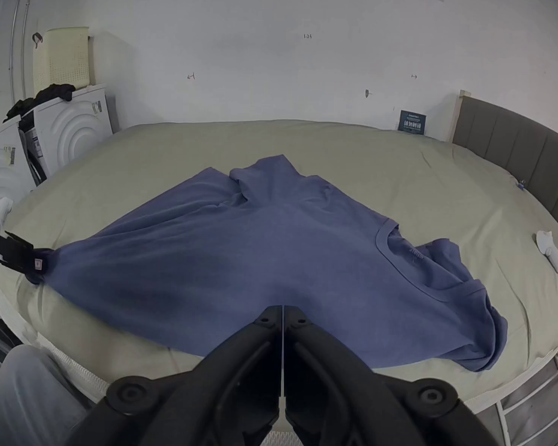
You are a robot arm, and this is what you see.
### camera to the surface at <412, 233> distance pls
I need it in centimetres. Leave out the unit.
32.8

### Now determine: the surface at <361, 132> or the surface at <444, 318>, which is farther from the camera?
surface at <361, 132>

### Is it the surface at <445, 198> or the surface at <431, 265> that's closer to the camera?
surface at <431, 265>

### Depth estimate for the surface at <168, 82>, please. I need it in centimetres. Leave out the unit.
98.1

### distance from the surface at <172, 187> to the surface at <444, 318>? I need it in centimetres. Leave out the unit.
52.9

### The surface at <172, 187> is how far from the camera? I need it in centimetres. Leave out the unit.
43.4

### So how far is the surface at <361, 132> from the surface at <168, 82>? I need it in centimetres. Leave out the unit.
112.3

